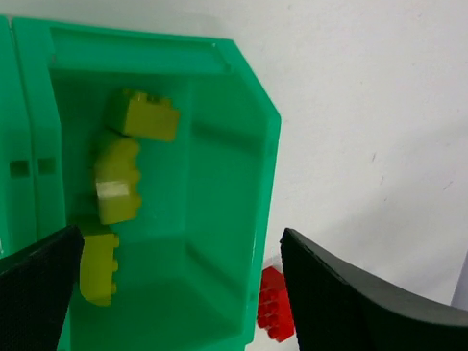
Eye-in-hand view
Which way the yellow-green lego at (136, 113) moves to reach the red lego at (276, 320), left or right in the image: right.
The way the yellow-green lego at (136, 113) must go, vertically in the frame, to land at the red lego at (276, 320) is down.
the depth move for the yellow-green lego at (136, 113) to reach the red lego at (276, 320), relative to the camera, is farther
